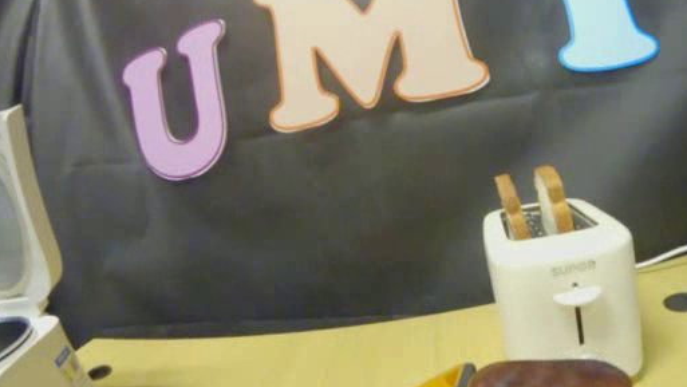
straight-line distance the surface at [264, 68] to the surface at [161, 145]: 277 mm.
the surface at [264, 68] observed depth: 726 mm.
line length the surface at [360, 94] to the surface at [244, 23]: 288 mm.
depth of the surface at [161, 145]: 811 mm.
